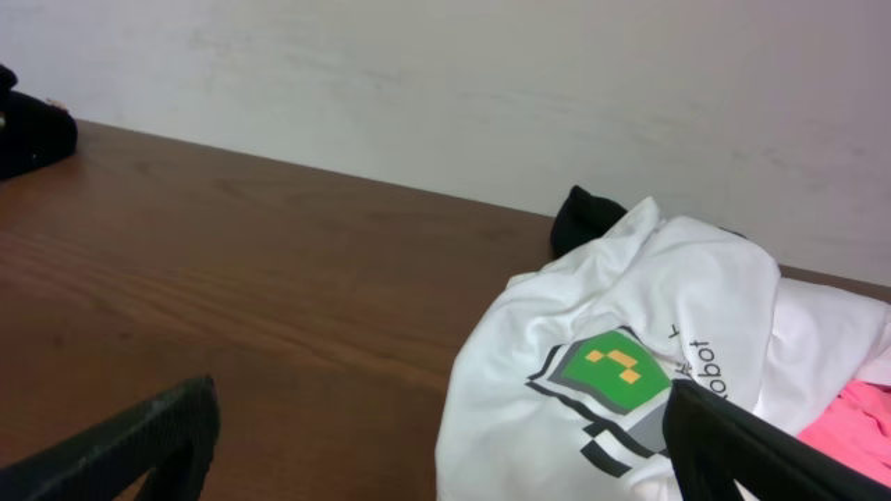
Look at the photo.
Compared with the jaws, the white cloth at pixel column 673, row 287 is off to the right.
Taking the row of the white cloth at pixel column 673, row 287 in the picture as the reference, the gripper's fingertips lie below it.
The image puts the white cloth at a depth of 13 in.
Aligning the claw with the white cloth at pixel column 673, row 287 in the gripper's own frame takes 7 in to the right and 4 in down.
